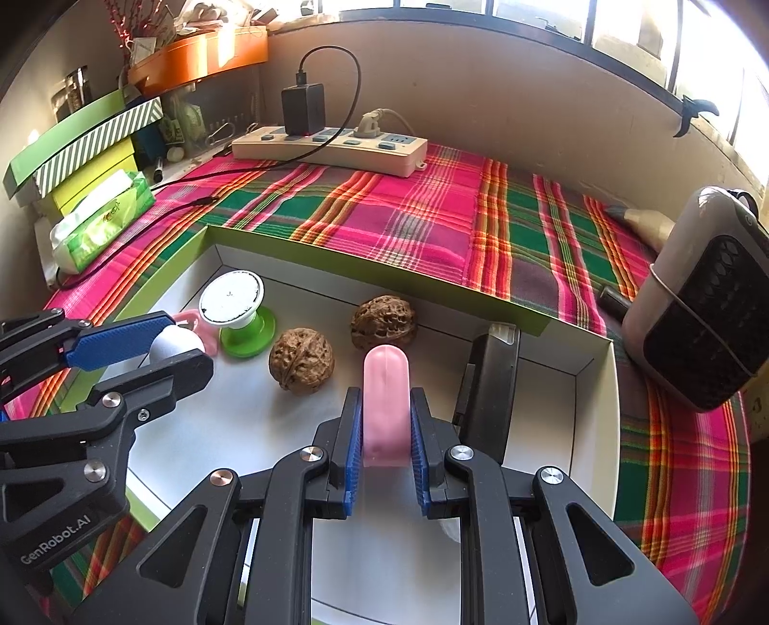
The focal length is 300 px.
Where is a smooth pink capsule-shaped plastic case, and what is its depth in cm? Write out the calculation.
Location: (386, 390)
Edge pixels: (386, 344), (386, 467)
Span in pixels = 467 - 344 = 123 px
Actual span ≈ 4.7 cm
Distance from the camera = focal length · actual span / span in pixels = 300 · 4.7 / 123 = 11.5 cm
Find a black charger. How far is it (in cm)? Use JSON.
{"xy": [303, 108], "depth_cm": 26.8}
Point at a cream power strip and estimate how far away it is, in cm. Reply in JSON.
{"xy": [332, 147], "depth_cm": 27.5}
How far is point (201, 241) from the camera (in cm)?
15.5
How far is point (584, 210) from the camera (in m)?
0.277
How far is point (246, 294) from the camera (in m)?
0.124
